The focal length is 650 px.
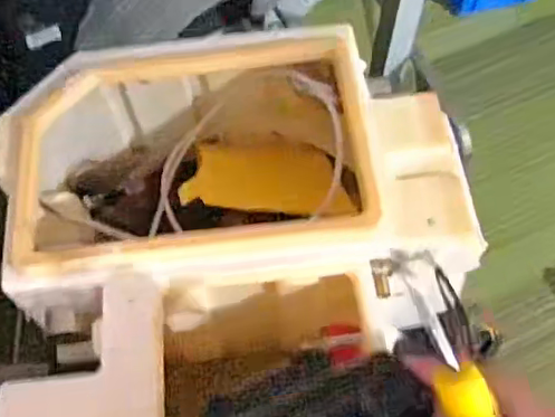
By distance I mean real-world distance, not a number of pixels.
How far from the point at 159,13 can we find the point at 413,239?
967 millimetres

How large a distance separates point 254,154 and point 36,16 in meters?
0.727

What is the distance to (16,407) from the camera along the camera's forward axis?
458 mm

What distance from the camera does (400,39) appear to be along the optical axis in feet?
2.879

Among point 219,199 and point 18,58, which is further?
point 18,58

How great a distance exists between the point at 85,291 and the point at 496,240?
126.5cm

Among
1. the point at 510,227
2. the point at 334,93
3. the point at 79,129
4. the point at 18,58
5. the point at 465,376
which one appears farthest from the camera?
the point at 510,227

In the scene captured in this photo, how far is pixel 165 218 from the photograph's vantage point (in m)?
0.709

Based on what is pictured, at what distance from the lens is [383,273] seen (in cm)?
53.9

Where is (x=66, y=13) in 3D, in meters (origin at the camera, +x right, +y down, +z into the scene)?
(-0.417, -0.384, 1.277)

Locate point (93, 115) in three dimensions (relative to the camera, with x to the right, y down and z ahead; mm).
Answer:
(-210, -106, 739)

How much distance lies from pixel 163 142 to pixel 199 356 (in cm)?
27.5

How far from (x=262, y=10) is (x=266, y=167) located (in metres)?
0.664

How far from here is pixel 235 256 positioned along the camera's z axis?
0.529 meters

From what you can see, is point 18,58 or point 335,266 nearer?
point 335,266

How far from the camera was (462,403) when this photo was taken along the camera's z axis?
290 millimetres

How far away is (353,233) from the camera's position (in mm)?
520

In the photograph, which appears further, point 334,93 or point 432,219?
point 334,93

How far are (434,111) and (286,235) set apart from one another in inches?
6.89

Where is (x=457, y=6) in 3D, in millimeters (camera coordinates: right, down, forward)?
(402, -453, 1464)

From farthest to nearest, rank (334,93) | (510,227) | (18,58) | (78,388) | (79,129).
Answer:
(510,227)
(18,58)
(79,129)
(334,93)
(78,388)

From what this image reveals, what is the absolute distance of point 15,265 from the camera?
0.514m

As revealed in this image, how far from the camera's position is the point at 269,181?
2.496 ft
